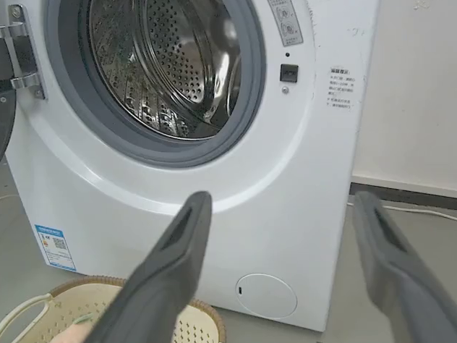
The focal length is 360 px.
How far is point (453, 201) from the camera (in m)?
1.020
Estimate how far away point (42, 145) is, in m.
0.587
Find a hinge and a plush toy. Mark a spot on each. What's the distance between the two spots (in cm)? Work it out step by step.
Hinge: at (15, 32), depth: about 50.3 cm
Plush toy: at (66, 341), depth: about 46.5 cm
Gap across the image: about 44.1 cm
Depth gap = 50.3 - 46.5 = 3.8 cm
Straight-line distance = sqrt(gap across the image^2 + depth gap^2) = sqrt(44.1^2 + 3.8^2) = 44.3 cm
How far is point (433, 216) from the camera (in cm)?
101.8
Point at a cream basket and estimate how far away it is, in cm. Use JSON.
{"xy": [86, 294], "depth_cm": 57.0}
